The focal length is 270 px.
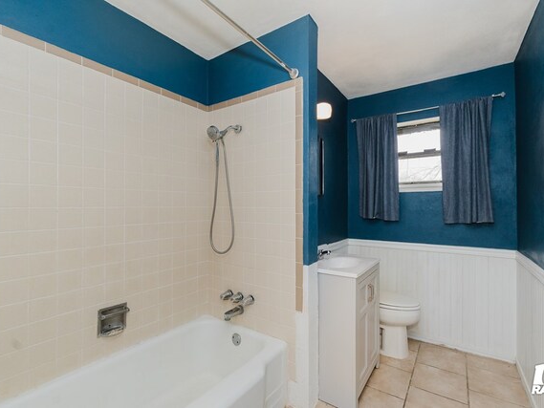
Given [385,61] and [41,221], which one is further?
[385,61]

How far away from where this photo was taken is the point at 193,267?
1.99 m

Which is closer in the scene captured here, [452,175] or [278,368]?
[278,368]

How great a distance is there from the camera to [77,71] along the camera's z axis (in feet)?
4.63

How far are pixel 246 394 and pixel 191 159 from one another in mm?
1492

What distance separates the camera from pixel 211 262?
82.6 inches

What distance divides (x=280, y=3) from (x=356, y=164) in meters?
1.74

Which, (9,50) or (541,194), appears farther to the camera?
(541,194)

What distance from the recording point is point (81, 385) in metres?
1.36

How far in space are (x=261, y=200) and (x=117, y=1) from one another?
4.57ft

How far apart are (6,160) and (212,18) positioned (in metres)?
1.33

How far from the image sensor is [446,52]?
2018mm

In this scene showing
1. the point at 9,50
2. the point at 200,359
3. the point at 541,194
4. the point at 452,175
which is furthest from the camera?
the point at 452,175

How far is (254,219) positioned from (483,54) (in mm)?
2191

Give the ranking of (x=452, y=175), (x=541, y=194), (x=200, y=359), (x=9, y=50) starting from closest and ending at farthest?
1. (x=9, y=50)
2. (x=541, y=194)
3. (x=200, y=359)
4. (x=452, y=175)

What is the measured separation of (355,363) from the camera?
1.62 meters

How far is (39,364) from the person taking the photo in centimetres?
129

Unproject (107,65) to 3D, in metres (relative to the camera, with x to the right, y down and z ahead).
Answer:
(-0.92, -0.78, 1.53)

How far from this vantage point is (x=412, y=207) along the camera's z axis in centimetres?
255

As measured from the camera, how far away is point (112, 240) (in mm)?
1546

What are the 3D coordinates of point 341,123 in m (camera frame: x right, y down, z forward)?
(0.74, -0.85, 2.78)

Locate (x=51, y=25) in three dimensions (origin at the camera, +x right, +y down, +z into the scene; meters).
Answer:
(-1.07, -0.87, 1.33)

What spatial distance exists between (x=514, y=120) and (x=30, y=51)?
3205 millimetres
